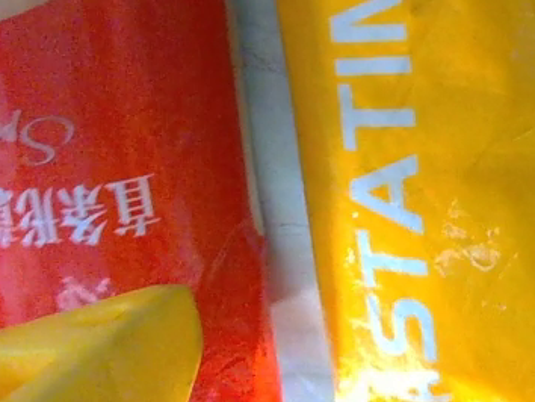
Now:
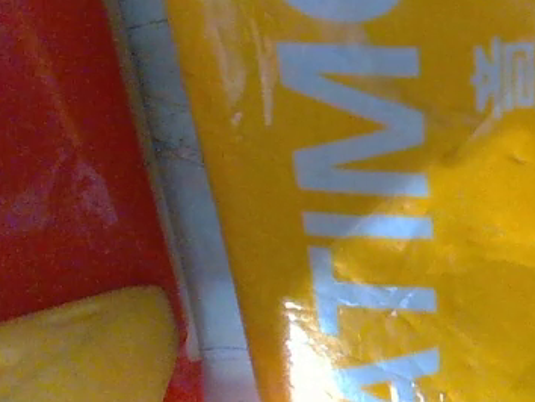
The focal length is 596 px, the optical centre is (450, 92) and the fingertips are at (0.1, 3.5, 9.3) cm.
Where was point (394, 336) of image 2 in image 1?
[389, 147]
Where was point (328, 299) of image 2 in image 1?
[350, 123]
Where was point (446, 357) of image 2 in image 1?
[422, 161]
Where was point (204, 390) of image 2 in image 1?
[271, 261]
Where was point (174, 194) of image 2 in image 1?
[253, 101]
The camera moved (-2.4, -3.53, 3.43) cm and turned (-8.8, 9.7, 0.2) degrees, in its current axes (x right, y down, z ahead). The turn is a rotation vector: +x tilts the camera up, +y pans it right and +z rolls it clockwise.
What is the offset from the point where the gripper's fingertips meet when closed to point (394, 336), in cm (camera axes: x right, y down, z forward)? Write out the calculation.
Match in image 1: (389, 147)
Lens distortion: small
Corrected for the turn = (389, 147) rotated by (8.8, -9.7, -0.2) degrees = (284, 56)
Disparity in y = 56 - 336 = -280 px
Pixels from centre = 56 - 92 = -36 px
Depth = (focal length * move down - pixels from centre * move ahead) / disparity = (596 * (-3.53) - (-36) * 3.43) / (-280) = (-2103.88 - (-123.48)) / (-280) = -1980.4 / (-280) = 7.1 cm
Right of the camera = (x - centre x) * depth / focal length = (394 - 450) * 7.1 / 596 = -0.7 cm
Down from the camera = (y - centre y) * depth / focal length = (336 - 92) * 7.1 / 596 = 2.9 cm
From the fingertips = (right, down, depth) - fingertips = (-0.7, 2.9, 7.1) - (0.1, 3.5, 9.3) = (-0.8, -0.6, -2.2) cm
Between the fingers? maybe
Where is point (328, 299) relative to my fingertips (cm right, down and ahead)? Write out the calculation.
Match in image 1: (350, 123)
Lens distortion: small
Corrected for the turn = (350, 123) rotated by (8.8, -9.7, -0.2) degrees = (241, 31)
Disparity in y = 31 - 299 = -268 px
Pixels from centre = 31 - 92 = -61 px
Depth = (focal length * move down - pixels from centre * move ahead) / disparity = (596 * (-3.53) - (-61) * 3.43) / (-268) = (-2103.88 - (-209.23)) / (-268) = -1894.65 / (-268) = 7.1 cm
Right of the camera = (x - centre x) * depth / focal length = (328 - 450) * 7.1 / 596 = -1.5 cm
Down from the camera = (y - centre y) * depth / focal length = (299 - 92) * 7.1 / 596 = 2.5 cm
From the fingertips = (right, down, depth) - fingertips = (-1.5, 2.5, 7.1) - (0.1, 3.5, 9.3) = (-1.6, -1.0, -2.2) cm
Between the fingers? no
